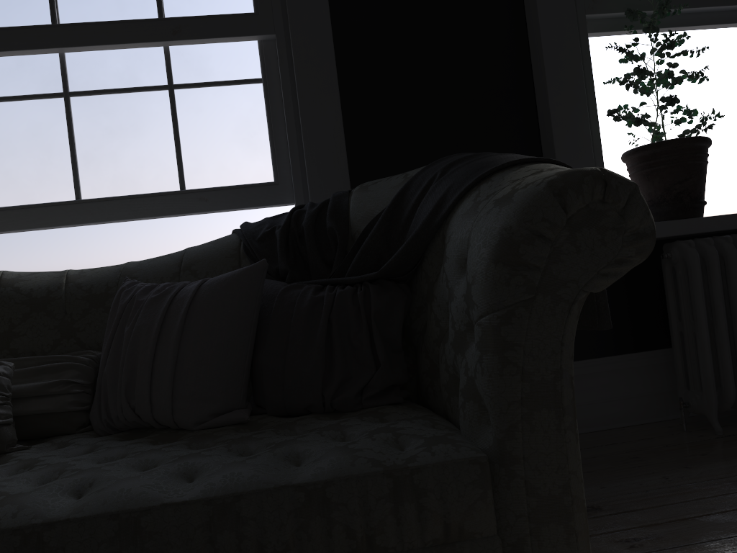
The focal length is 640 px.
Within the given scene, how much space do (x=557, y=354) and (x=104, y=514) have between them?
873mm

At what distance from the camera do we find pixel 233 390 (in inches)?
66.8

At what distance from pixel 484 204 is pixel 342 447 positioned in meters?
0.62

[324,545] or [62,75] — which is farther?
[62,75]

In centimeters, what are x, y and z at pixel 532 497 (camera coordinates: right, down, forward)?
(31, 39, 120)

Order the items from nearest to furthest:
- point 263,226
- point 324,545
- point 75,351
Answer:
point 324,545
point 75,351
point 263,226

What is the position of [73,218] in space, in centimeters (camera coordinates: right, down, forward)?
(-122, -29, 265)

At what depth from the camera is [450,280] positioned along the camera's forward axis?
153cm

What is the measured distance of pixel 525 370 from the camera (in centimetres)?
121

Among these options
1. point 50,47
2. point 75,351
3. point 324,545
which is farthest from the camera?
point 50,47

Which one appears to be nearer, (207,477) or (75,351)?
(207,477)

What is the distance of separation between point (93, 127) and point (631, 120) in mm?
2326

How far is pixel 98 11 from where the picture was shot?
105 inches

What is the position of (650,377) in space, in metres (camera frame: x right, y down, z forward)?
(1.33, 0.42, 3.00)

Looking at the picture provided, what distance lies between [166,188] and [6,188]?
641 millimetres

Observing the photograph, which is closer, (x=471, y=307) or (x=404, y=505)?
(x=404, y=505)

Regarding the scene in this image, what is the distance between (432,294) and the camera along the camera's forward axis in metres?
1.67

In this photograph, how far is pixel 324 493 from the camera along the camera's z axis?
1.17 meters

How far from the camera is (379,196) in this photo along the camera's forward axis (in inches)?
78.1

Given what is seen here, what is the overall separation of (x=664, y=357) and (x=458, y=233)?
1966 millimetres

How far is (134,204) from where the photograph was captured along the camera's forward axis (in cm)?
268

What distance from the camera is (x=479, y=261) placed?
1296mm

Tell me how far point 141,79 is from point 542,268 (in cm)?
217
